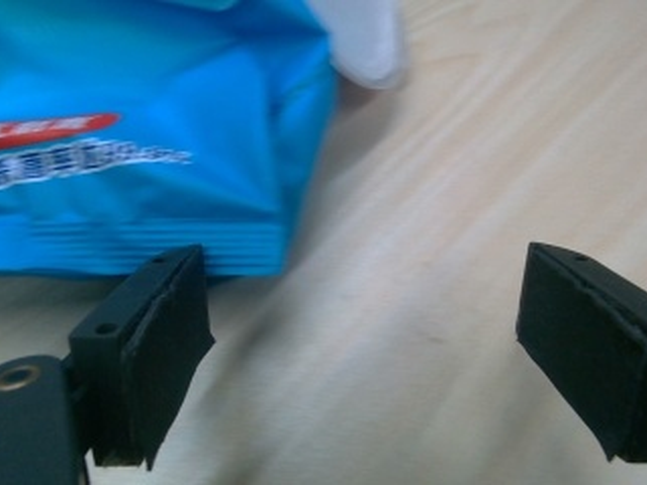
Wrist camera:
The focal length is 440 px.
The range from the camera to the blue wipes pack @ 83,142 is 0.10 m.
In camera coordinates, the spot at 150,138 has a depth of 0.10 m.
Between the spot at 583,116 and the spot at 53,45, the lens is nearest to the spot at 53,45.
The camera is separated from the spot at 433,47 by 0.19 m.
